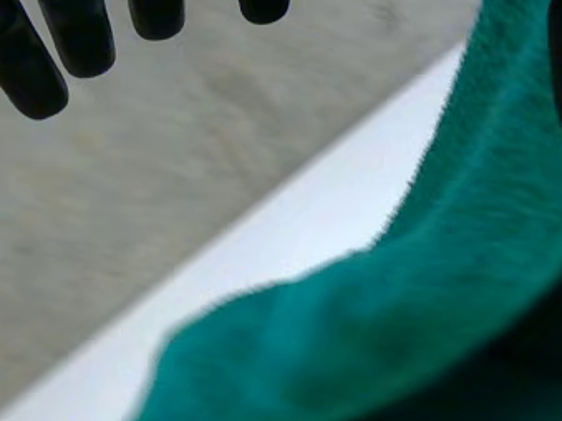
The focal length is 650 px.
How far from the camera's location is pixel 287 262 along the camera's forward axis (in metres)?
0.55

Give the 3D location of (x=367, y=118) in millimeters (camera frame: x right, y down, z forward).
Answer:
(90, -95, 689)

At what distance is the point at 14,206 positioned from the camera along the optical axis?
1.822 feet

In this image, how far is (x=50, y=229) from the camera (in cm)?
57.0

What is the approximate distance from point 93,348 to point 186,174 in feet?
0.60

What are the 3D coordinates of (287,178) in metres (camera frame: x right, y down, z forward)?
(0.007, -0.032, 0.663)

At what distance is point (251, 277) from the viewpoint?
1.836ft

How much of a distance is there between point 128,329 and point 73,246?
8.9 centimetres

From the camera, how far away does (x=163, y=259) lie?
617mm

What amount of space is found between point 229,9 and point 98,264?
263 millimetres

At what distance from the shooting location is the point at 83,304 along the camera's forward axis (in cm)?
58.8

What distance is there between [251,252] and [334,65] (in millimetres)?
214

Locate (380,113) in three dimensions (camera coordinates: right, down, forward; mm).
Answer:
(103, -100, 687)

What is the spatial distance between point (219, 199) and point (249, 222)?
37 mm

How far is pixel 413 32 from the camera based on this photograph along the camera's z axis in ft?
2.29

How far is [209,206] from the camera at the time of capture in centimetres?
63.0

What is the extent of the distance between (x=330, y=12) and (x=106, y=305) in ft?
1.17

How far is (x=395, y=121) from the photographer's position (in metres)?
0.66
